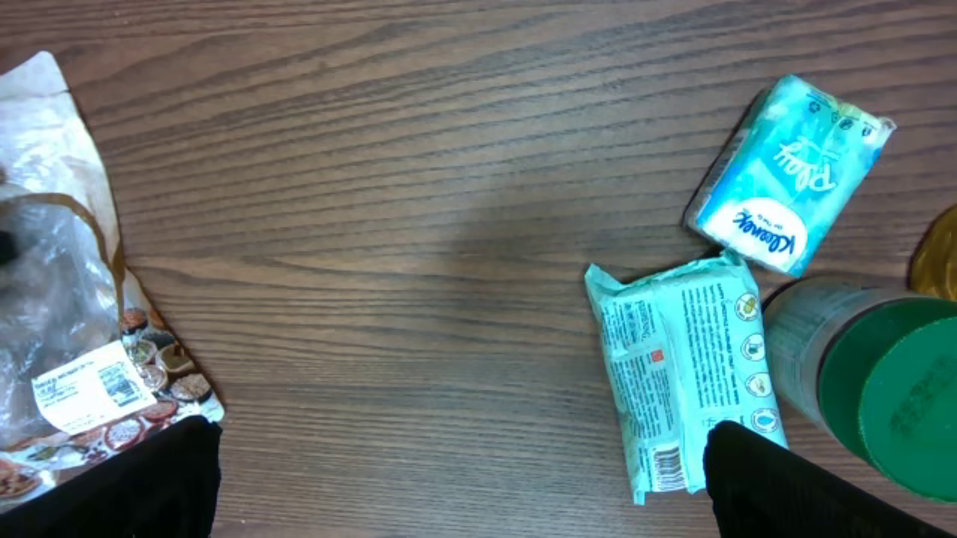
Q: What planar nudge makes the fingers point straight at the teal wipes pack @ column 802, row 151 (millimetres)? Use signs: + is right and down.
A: (139, -31)
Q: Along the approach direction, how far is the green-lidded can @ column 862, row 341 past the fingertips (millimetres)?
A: 72
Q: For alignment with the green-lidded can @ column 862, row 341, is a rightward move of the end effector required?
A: Yes.
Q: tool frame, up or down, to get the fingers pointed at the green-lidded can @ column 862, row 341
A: down
